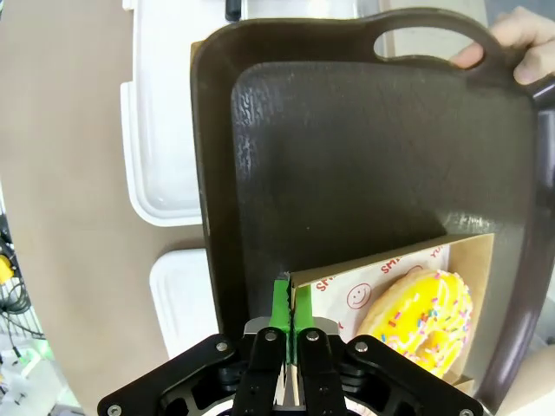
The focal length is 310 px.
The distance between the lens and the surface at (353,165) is 19.3 cm.
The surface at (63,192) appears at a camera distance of 35.9 cm.
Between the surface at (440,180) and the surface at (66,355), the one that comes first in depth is the surface at (440,180).
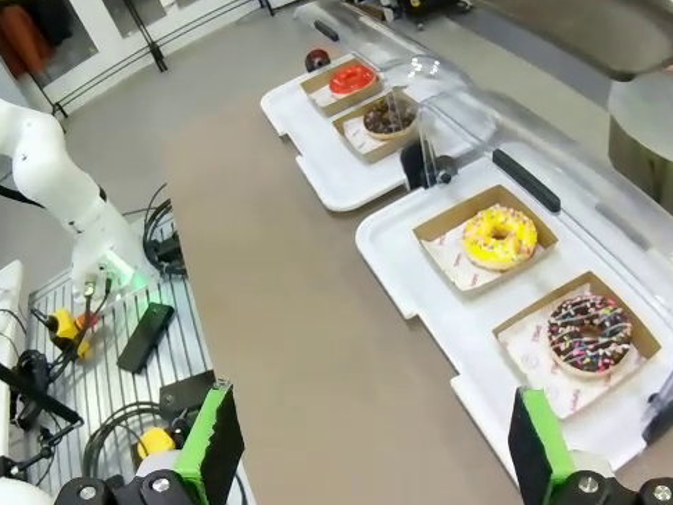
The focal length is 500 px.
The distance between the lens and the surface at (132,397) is 84.5 cm.
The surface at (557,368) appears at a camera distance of 50.2 cm.
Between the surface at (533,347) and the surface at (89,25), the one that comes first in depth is the surface at (533,347).
